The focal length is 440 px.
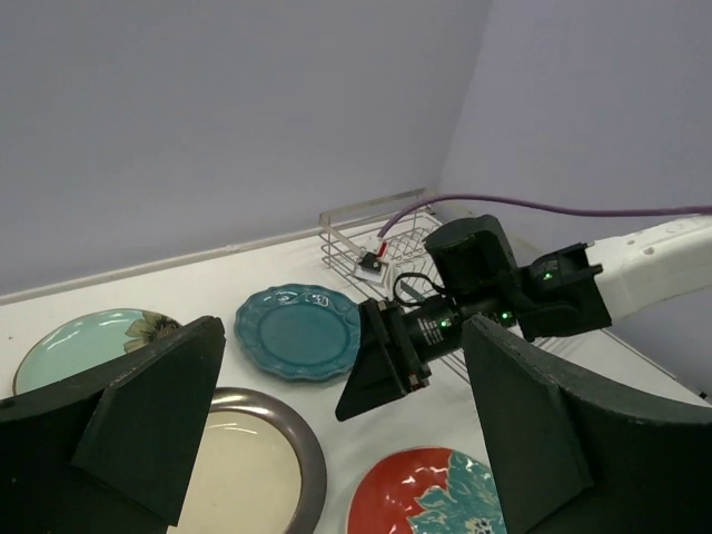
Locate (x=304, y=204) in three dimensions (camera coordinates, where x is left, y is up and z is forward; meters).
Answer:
(0.111, 0.139, 0.879)

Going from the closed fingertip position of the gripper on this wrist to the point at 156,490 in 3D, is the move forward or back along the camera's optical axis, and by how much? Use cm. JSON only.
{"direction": "back", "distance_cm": 4.8}

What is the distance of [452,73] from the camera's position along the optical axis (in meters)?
0.920

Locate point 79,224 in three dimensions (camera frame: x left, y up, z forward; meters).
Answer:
(0.414, 0.073, 0.638)

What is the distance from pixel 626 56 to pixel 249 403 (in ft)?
2.609

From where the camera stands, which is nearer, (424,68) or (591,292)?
(591,292)

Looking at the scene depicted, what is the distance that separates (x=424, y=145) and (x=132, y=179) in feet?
2.024

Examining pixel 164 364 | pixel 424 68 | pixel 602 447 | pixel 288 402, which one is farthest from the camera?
pixel 424 68

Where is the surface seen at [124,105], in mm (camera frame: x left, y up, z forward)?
(320, 229, 586)

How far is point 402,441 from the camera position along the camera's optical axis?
21.06 inches

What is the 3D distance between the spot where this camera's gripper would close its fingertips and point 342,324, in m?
0.532

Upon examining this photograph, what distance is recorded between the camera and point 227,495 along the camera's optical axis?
1.455ft

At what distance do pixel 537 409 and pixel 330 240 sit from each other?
2.644 ft

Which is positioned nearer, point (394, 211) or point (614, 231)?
point (614, 231)

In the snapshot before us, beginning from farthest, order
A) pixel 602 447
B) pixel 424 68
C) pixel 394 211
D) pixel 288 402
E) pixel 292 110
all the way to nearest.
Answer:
pixel 394 211 → pixel 424 68 → pixel 292 110 → pixel 288 402 → pixel 602 447

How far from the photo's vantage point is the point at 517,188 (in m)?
0.935

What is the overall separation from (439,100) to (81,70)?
2.206 feet

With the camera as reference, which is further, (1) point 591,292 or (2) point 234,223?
(2) point 234,223

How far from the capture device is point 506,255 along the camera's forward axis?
1.268 ft

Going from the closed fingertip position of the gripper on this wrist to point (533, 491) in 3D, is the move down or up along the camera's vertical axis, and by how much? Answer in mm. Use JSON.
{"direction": "down", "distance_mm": 31}

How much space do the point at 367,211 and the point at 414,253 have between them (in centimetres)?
16.9

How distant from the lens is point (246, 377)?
57.0 cm

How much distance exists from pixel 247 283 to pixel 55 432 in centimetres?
67.9

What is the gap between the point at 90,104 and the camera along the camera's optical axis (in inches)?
22.15

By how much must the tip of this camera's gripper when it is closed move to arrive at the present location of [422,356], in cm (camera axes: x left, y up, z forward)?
(-6.8, -6.6, 28.1)

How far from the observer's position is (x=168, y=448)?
0.353 ft

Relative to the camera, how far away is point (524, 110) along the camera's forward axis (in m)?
0.878
